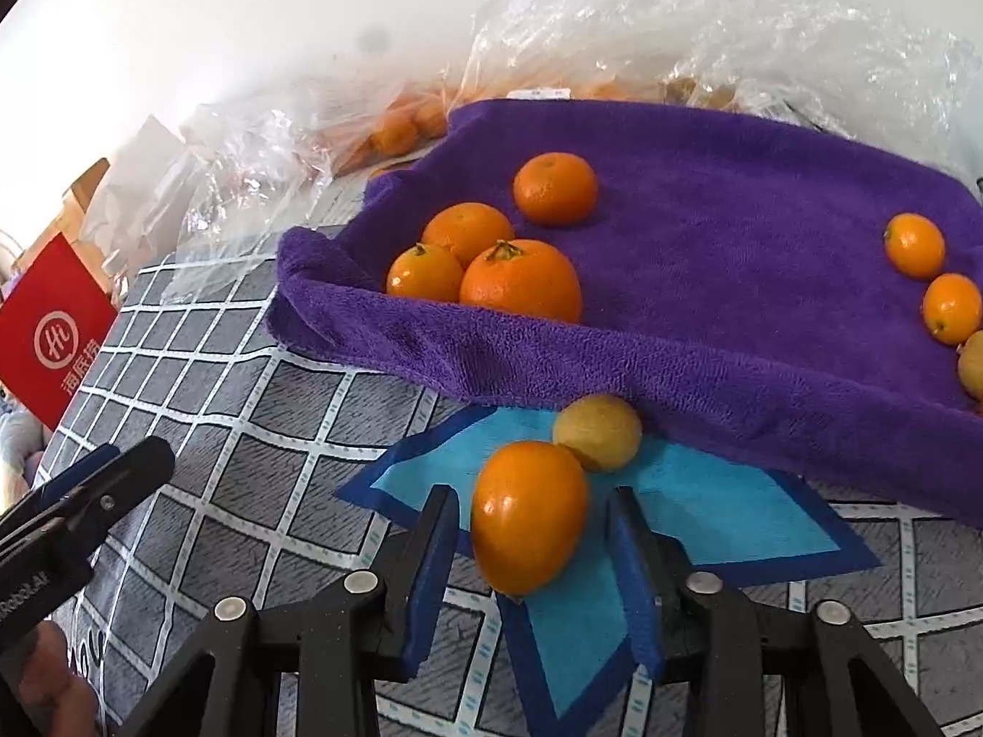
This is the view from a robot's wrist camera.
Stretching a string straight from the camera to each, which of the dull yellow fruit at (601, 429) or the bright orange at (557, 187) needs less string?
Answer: The dull yellow fruit
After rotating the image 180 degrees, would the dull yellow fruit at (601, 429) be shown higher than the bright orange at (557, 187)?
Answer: Yes
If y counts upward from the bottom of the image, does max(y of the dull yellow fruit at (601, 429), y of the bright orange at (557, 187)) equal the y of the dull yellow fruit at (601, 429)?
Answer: No
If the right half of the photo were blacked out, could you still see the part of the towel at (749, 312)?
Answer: No
